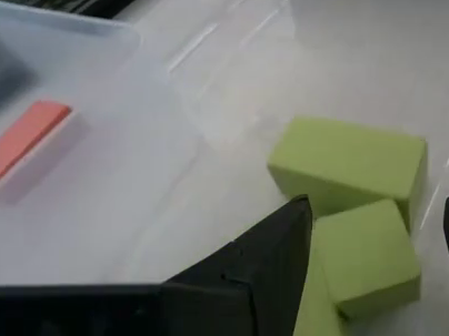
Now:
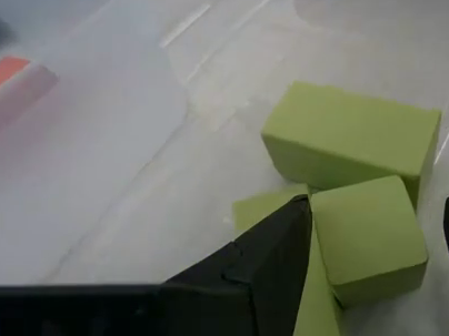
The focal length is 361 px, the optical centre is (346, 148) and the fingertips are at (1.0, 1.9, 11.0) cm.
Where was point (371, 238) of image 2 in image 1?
[368, 257]
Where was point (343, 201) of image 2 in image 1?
[343, 225]
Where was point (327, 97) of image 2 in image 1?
[325, 128]
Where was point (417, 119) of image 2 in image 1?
[405, 147]
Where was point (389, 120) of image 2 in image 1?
[381, 148]
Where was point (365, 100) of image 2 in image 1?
[359, 130]
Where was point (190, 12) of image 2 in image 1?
[195, 35]
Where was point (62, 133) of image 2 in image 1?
[92, 170]
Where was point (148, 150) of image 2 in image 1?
[165, 180]
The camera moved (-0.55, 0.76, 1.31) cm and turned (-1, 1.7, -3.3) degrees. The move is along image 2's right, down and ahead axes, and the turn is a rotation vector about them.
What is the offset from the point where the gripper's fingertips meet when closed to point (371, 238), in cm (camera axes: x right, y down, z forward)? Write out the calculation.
Match in image 1: (368, 257)
Lens distortion: small
Corrected for the turn = (368, 257) rotated by (1, -1.7, 3.3) degrees = (351, 251)
Disparity in x = 351 - 371 = -20 px
Pixels from centre = 351 - 346 = 5 px
Depth = (focal length × move right - pixels from centre × move ahead) / disparity = (361 × (-0.55) - 5 × 1.31) / (-20) = (-198.55 - 6.55) / (-20) = -205.1 / (-20) = 10.3 cm
Right of the camera = (x - centre x) × depth / focal length = (371 - 346) × 10.3 / 361 = 0.7 cm
Down from the camera = (y - centre y) × depth / focal length = (238 - 148) × 10.3 / 361 = 2.6 cm
Offset = (right, down, depth) - fingertips = (0.7, 2.6, 10.3) - (1.0, 1.9, 11.0) = (-0.3, 0.7, -0.7) cm
Between the fingers? yes
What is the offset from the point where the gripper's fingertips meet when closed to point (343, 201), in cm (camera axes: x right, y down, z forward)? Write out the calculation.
Match in image 1: (343, 225)
Lens distortion: small
Corrected for the turn = (343, 225) rotated by (1, -1.7, 3.3) degrees = (328, 218)
Disparity in y = 218 - 201 = 17 px
Pixels from centre = 218 - 148 = 70 px
Depth = (focal length × move down - pixels from centre × move ahead) / disparity = (361 × 0.76 - 70 × 1.31) / 17 = (274.36 - 91.7) / 17 = 182.66 / 17 = 10.7 cm
Right of the camera = (x - centre x) × depth / focal length = (343 - 346) × 10.7 / 361 = -0.1 cm
Down from the camera = (y - centre y) × depth / focal length = (201 - 148) × 10.7 / 361 = 1.6 cm
Offset = (right, down, depth) - fingertips = (-0.1, 1.6, 10.7) - (1.0, 1.9, 11.0) = (-1.1, -0.3, -0.3) cm
Between the fingers? yes
